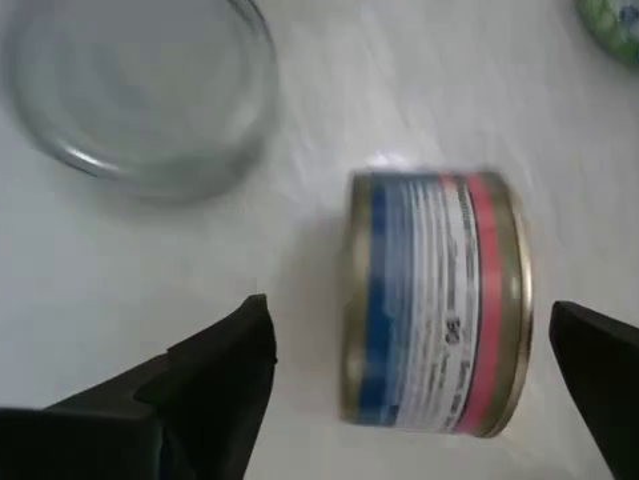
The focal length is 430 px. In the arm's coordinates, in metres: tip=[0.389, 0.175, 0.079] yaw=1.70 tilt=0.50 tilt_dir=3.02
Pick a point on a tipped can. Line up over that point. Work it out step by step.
Tipped can: pixel (438, 300)
Spot straight below the gripper: (421, 316)
Gap right in the picture ≈ 0.004 m
Gap up in the picture ≈ 0.003 m
Picture right, in the arm's axes = (cos(yaw), sin(yaw)) = (cos(1.70), sin(1.70)) = (-0.129, 0.992)
Picture up, in the arm's axes = (-sin(yaw), cos(yaw)) = (-0.992, -0.129)
Move = gap right · picture right + gap up · picture up = 0.004 · (-0.129, 0.992) + 0.003 · (-0.992, -0.129) = (-0.003, 0.004) m
New position = tip + move = (0.389, 0.175) + (-0.003, 0.004) = (0.386, 0.179) m
Length of the move = √((-0.003)² + 0.004²) = 0.005 m
Lined up before the move (within 0.02 m)? 0.005 < 0.02, so yes
